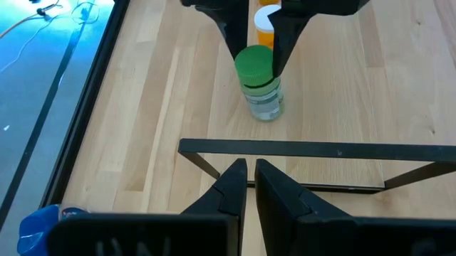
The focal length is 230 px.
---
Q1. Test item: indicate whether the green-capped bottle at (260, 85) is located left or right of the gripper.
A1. Right

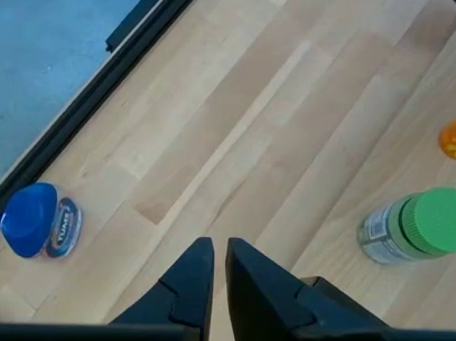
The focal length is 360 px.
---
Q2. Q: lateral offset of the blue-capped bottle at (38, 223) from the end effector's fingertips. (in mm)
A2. Left: 141 millimetres

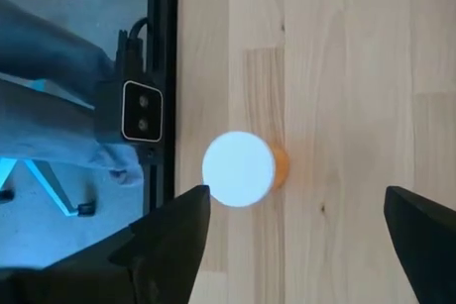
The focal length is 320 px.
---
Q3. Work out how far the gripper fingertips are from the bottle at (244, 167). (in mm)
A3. 89 millimetres

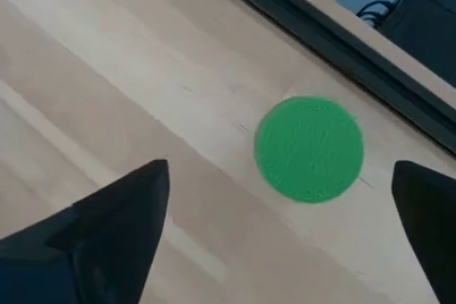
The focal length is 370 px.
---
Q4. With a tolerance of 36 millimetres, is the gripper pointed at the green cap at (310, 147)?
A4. Yes

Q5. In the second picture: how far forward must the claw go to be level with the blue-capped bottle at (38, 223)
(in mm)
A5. 191 millimetres

